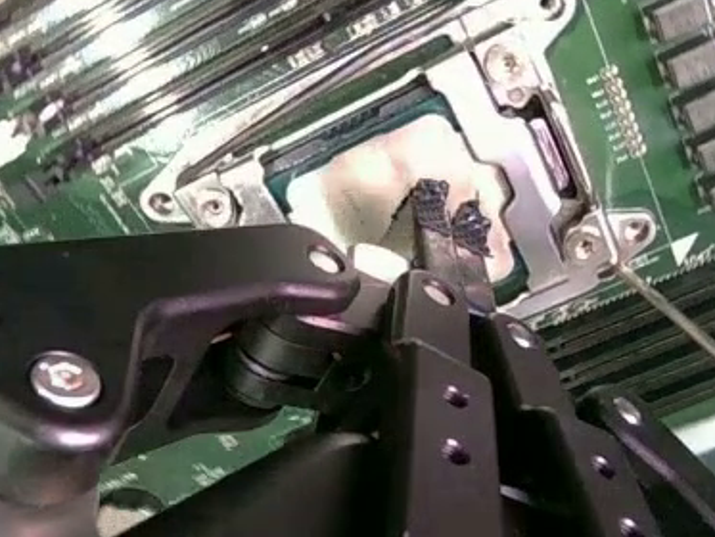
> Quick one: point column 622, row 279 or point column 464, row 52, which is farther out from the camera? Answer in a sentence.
Between point column 464, row 52 and point column 622, row 279, the greater distance from the camera belongs to point column 622, row 279.
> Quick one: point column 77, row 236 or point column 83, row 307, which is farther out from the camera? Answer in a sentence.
Between point column 83, row 307 and point column 77, row 236, the greater distance from the camera belongs to point column 77, row 236.
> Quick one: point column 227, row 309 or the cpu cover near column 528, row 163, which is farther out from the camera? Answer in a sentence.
Between the cpu cover near column 528, row 163 and point column 227, row 309, the greater distance from the camera belongs to the cpu cover near column 528, row 163.
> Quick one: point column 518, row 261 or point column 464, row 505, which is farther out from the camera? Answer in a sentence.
Between point column 464, row 505 and point column 518, row 261, the greater distance from the camera belongs to point column 518, row 261.
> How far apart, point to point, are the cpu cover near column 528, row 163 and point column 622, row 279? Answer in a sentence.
The actual distance between the cpu cover near column 528, row 163 and point column 622, row 279 is close to 3.7 cm.
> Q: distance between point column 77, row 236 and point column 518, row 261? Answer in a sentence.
Measured point to point, point column 77, row 236 and point column 518, row 261 are 10.3 cm apart.
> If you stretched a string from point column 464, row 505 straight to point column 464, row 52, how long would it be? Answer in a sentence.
The real-world distance between point column 464, row 505 and point column 464, row 52 is approximately 10.2 cm.
